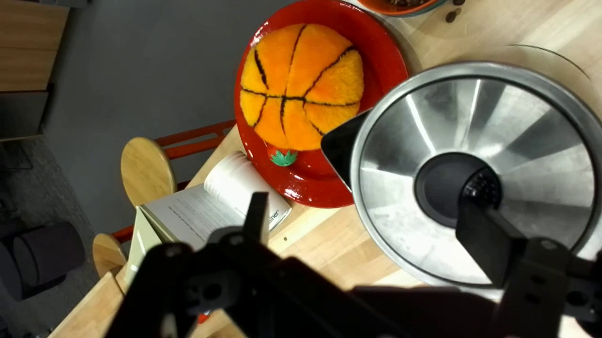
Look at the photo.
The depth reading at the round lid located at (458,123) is 0.167 meters.
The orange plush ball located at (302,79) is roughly 0.133 meters across.
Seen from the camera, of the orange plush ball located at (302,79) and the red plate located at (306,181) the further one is the red plate.
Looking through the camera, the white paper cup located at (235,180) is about 0.484 meters away.
